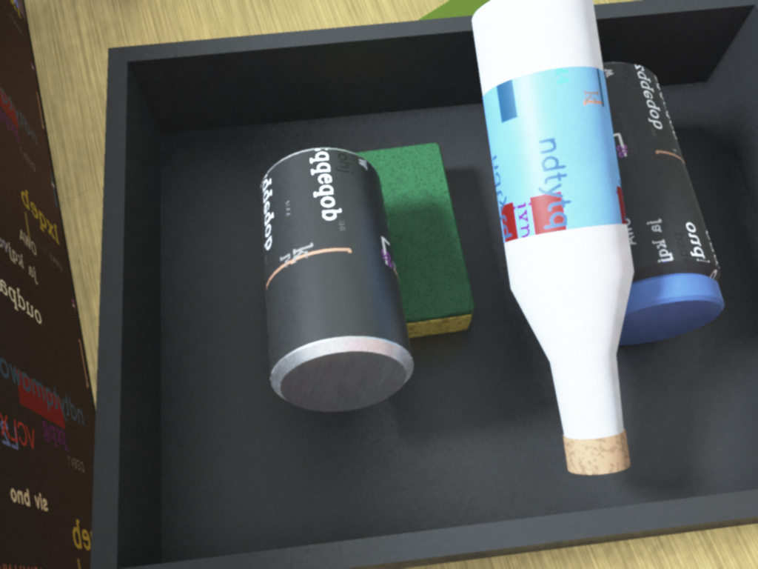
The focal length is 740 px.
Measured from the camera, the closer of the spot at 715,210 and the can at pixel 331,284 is the can at pixel 331,284.
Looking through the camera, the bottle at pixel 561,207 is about 0.34 meters away.
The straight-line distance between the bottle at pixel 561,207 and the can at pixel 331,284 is 0.11 meters.
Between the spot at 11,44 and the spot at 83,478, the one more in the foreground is the spot at 83,478.
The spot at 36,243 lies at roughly 0.74 meters from the camera.
